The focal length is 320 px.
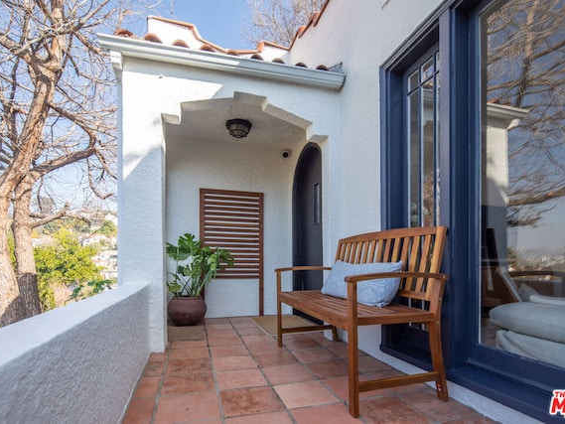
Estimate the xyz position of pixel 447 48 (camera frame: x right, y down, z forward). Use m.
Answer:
(0.96, -0.95, 1.87)

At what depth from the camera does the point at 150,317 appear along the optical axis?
8.40 ft

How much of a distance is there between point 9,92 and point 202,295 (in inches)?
185

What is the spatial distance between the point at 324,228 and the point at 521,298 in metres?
1.72

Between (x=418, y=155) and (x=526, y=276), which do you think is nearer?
(x=526, y=276)

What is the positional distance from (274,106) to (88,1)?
389 centimetres

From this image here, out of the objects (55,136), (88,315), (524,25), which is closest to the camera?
(88,315)

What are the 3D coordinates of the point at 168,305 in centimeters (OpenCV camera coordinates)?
(-127, 103, 355)

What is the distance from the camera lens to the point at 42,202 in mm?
6456

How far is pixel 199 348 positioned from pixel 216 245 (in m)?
1.67

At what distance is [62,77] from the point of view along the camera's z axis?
5593 millimetres

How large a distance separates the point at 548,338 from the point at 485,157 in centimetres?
96

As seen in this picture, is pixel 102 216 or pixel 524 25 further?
pixel 102 216

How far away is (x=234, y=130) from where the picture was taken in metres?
3.59

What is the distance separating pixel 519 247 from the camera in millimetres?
1744

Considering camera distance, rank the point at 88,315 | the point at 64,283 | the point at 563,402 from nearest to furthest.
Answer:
the point at 88,315 < the point at 563,402 < the point at 64,283

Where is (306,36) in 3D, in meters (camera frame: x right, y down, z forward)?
(0.33, -2.42, 4.42)

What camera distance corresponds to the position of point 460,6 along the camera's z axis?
184 cm

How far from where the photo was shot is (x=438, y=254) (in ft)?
5.89

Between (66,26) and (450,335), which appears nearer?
(450,335)

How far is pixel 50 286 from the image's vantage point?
8140mm

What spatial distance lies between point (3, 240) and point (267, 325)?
5.20 meters

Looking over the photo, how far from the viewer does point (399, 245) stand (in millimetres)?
2237
